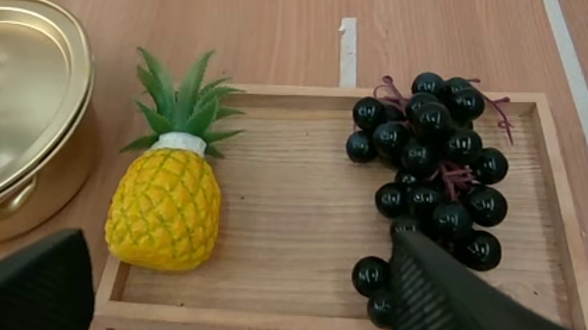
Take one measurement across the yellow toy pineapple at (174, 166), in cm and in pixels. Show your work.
True span ≈ 12.7 cm
Opposite edges: (154, 269), (195, 63)
Span in the image = √((195 - 154)² + (269 - 63)²) = 210 px
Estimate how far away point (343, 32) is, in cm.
43.1
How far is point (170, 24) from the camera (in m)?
0.450
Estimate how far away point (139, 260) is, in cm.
28.0
